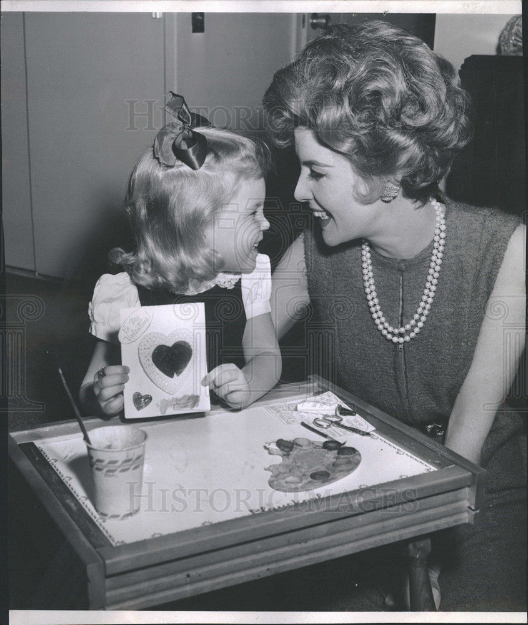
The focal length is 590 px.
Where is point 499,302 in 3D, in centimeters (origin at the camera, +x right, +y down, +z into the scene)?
(43, -2, 107)

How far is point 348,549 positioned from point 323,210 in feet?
2.08

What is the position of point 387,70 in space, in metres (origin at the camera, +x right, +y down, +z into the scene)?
(0.21, -0.42, 1.01)

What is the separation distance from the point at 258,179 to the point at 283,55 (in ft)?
0.77

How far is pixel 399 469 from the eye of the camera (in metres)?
0.84

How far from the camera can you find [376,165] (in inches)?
42.5

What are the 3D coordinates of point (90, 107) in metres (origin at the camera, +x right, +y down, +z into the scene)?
(-0.33, -0.39, 1.11)

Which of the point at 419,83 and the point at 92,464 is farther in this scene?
the point at 419,83

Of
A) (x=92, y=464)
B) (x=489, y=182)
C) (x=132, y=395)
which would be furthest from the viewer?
(x=489, y=182)

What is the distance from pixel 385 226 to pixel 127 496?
27.9 inches

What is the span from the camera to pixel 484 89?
1116 mm

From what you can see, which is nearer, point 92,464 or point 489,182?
point 92,464

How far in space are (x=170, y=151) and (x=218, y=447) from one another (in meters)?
0.53

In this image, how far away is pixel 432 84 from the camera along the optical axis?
1036 millimetres

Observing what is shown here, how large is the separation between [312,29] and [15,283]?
0.73m

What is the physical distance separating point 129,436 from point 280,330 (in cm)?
58

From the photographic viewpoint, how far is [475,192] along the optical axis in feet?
4.00

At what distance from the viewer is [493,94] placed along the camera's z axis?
1103 mm

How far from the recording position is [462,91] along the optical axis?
1.08 m

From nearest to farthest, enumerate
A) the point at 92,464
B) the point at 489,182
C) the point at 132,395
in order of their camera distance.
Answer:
the point at 92,464, the point at 132,395, the point at 489,182

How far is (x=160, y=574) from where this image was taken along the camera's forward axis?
0.65 meters

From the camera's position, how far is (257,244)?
4.00 feet
